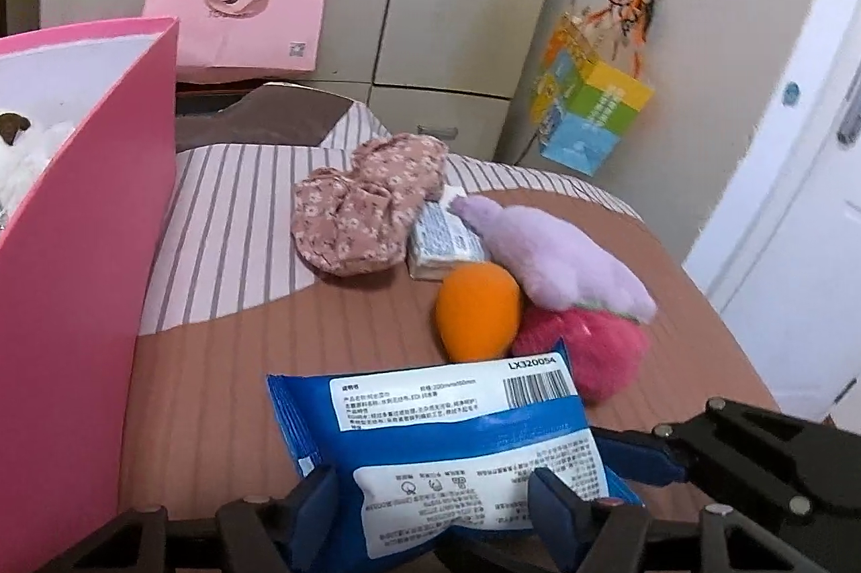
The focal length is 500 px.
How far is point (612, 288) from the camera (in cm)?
23.3
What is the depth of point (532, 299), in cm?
21.3
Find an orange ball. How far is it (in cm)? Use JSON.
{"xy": [479, 313], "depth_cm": 21.4}
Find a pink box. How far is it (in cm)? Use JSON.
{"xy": [42, 323], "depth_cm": 8.6}
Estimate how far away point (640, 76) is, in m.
0.655
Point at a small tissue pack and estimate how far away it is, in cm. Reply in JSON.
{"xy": [442, 243], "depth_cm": 25.6}
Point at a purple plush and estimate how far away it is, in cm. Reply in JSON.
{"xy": [559, 263], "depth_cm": 21.0}
